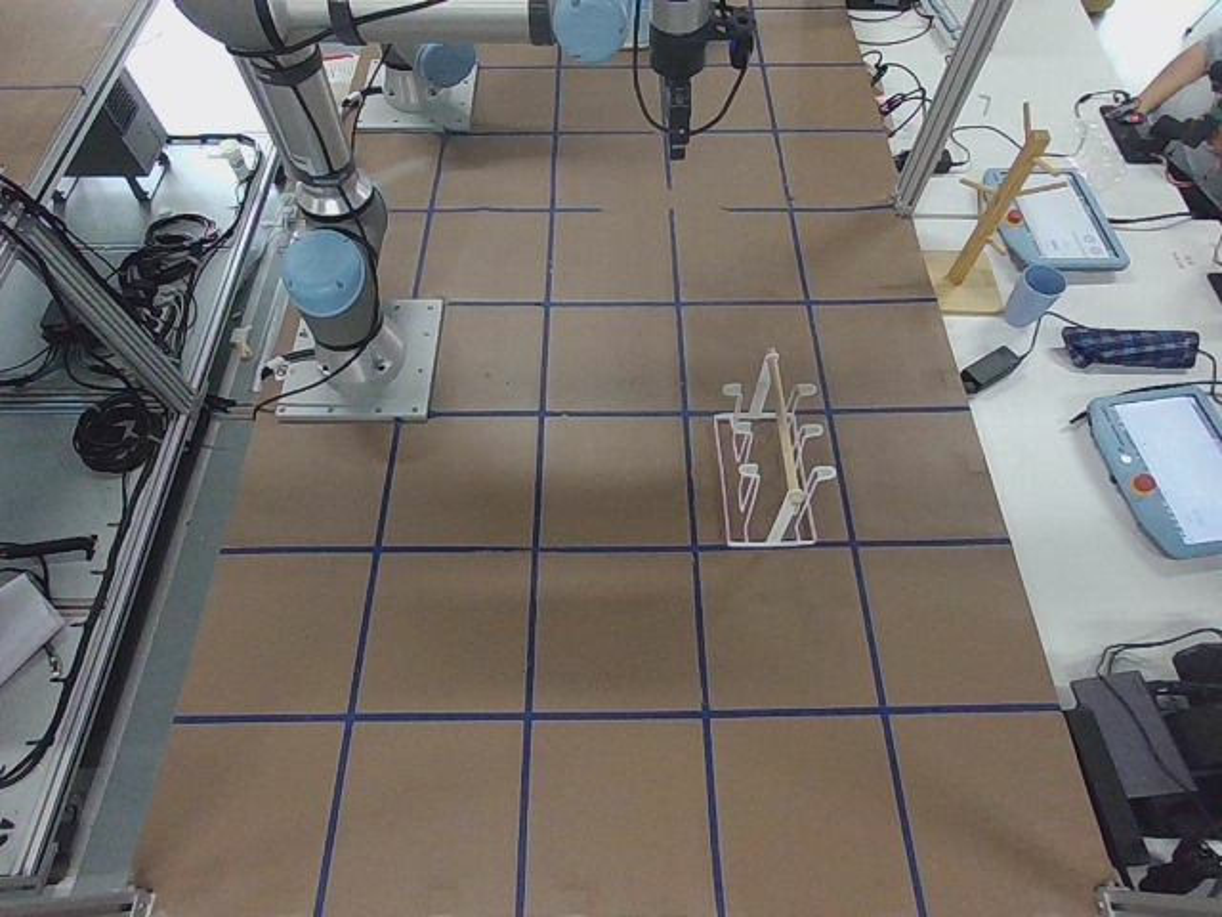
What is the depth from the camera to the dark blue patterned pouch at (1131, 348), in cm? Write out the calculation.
Actual span ≈ 23.2 cm
Edges: (1067, 347), (1195, 350)
Span in the image = sqrt((1195 - 1067)^2 + (350 - 347)^2) = 128 px
Focal length ≈ 700 px
Depth = focal length * actual span / span in the image = 700 * 23.2 / 128 = 126.9 cm
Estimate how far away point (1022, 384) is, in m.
1.295
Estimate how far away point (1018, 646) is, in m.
0.984
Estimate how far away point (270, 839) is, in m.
0.875
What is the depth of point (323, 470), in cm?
112.6
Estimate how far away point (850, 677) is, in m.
0.967
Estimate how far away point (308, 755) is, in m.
0.924
